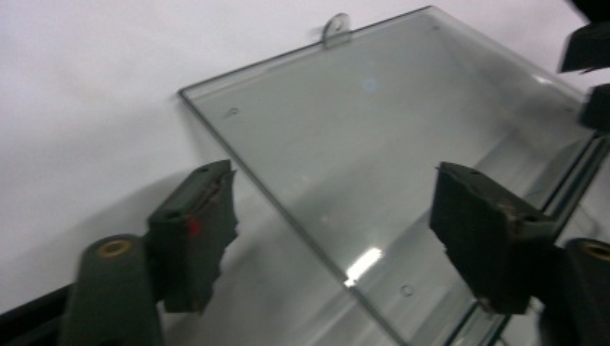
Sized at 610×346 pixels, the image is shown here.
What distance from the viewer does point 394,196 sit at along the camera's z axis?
145 mm

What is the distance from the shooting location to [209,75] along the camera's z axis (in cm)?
13.5

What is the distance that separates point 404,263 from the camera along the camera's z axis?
0.134m

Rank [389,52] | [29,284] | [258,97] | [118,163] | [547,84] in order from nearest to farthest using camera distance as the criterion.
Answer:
[29,284] → [118,163] → [258,97] → [389,52] → [547,84]

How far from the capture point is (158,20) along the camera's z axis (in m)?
0.137

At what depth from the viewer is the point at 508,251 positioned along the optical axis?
0.063 meters

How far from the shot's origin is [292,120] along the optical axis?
142mm

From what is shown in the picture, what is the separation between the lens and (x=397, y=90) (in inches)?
6.84

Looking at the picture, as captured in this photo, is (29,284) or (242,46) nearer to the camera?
(29,284)

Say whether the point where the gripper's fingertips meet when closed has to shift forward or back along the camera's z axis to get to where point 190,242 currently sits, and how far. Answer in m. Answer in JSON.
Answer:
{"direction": "back", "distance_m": 0.045}

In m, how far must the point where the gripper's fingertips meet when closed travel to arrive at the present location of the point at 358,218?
0.027

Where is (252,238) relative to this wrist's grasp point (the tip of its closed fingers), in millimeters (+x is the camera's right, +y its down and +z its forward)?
(-29, 17, 2)

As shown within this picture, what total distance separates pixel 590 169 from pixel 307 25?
147mm

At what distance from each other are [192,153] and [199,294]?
62mm

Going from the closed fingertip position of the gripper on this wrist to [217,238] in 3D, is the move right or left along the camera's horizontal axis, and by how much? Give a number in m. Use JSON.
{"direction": "left", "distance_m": 0.033}

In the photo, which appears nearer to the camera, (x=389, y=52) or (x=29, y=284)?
(x=29, y=284)

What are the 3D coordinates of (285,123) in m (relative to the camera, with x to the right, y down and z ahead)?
(-0.009, -0.022, 0.140)

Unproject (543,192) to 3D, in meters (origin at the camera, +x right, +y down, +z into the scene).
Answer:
(0.141, 0.011, 0.184)

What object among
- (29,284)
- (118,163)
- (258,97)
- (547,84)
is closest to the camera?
(29,284)

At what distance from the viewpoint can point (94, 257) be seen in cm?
6.4

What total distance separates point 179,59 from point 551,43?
0.301 m

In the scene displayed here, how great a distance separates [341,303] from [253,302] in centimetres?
3.4

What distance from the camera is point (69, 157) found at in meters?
0.105

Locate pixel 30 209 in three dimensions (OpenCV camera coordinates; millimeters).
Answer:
(-85, 11, 95)

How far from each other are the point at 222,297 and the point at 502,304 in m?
0.081

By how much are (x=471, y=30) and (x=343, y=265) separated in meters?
0.202

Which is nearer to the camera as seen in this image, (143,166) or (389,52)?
(143,166)
